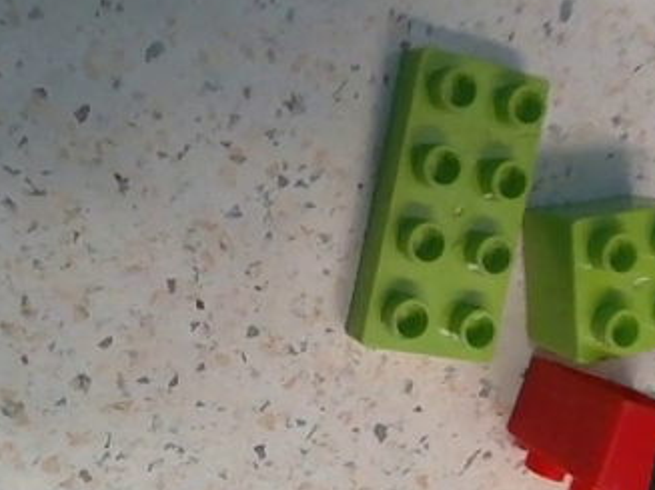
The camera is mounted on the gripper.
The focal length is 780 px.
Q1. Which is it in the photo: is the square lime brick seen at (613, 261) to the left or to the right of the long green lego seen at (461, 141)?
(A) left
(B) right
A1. B

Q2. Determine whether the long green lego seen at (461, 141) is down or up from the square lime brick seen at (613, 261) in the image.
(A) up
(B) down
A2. A

